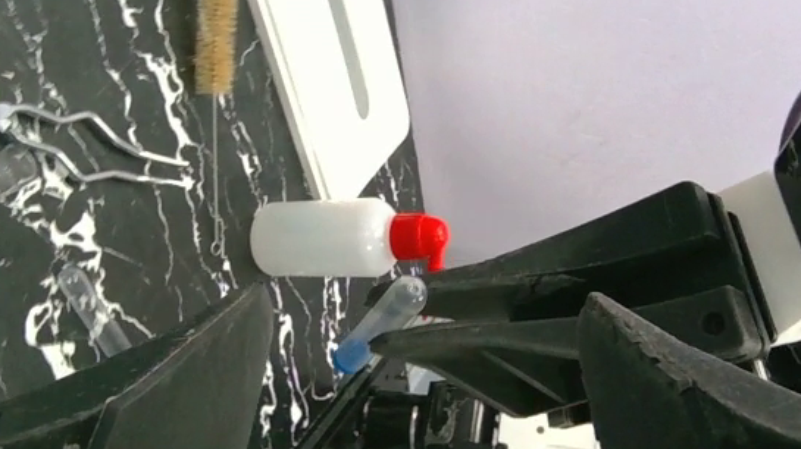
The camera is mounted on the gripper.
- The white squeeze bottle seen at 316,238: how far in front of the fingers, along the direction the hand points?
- 8.1 in.
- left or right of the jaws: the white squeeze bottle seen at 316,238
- Left.
